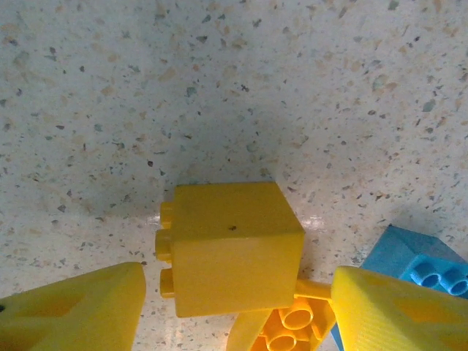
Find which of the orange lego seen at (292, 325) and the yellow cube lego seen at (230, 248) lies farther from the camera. orange lego
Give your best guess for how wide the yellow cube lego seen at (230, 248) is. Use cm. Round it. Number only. 4
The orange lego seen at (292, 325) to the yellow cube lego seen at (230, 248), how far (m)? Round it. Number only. 0.06
